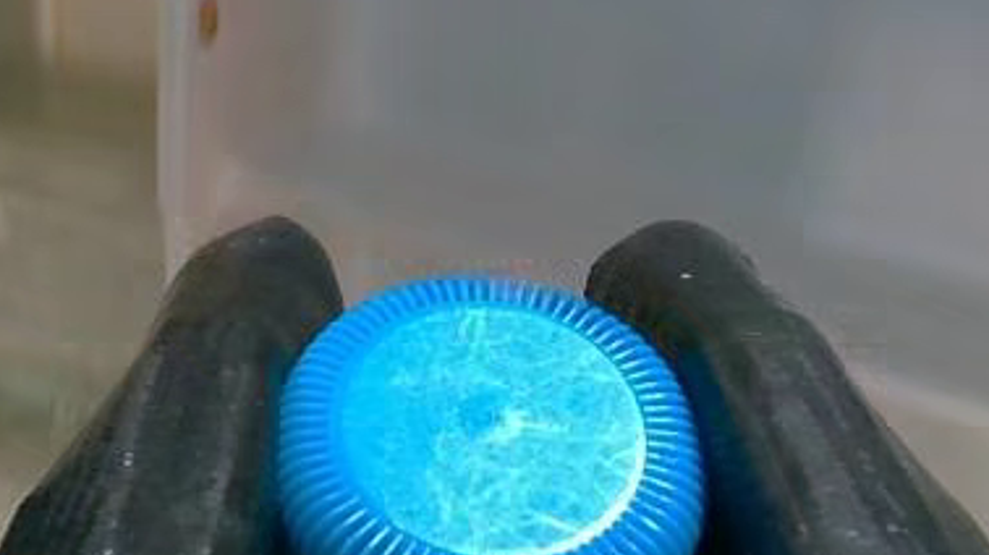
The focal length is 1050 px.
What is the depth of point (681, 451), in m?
0.070
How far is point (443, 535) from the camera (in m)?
0.064
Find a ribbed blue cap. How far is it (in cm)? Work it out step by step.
Pixel: (493, 490)
Edges: (286, 529), (703, 495)
Size in the image = √((703 - 286)² + (529 - 495)²) = 418 px
Actual size ≈ 2.7 cm
Distance from the camera = focal length × actual size / size in the image = 1050 × 2.7 / 418 = 6.8 cm
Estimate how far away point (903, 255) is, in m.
0.301
